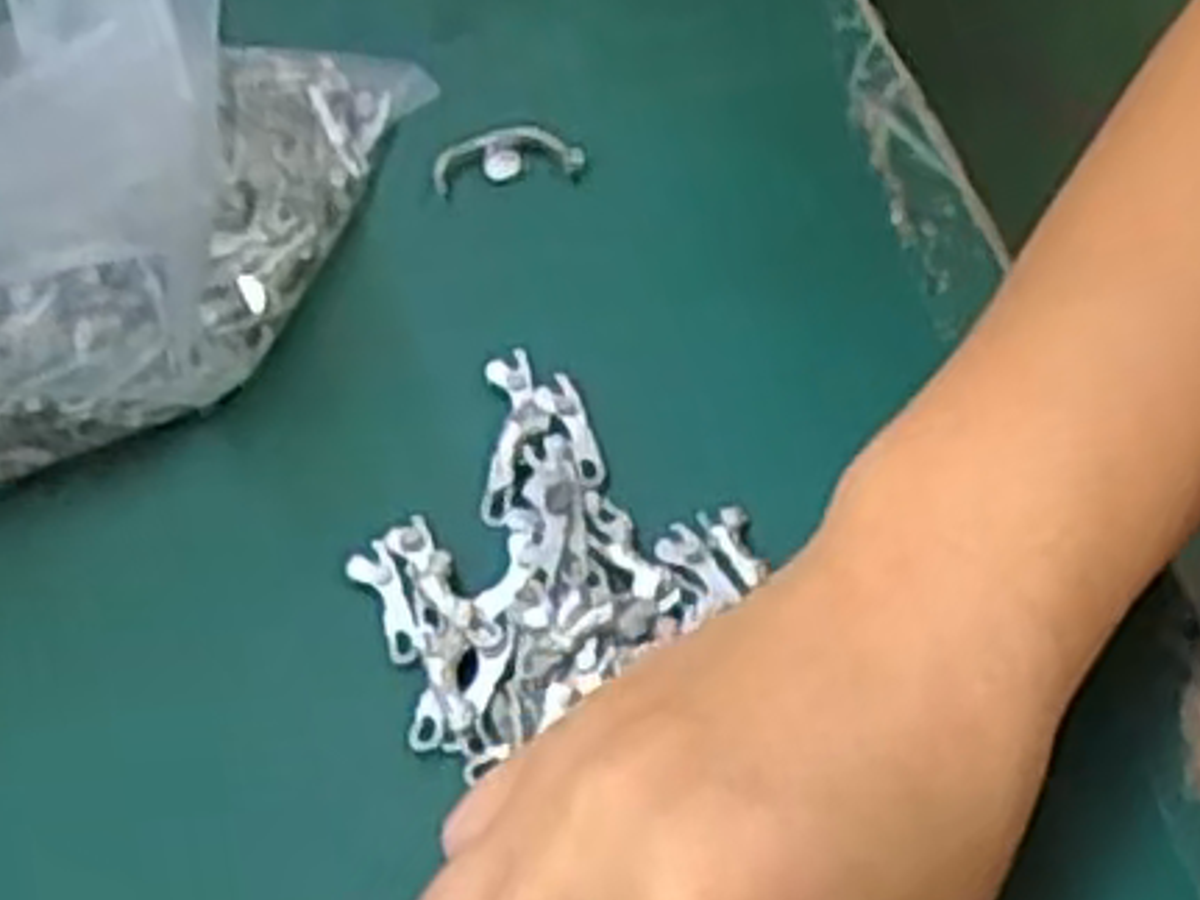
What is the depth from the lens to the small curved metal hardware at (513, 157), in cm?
39.9
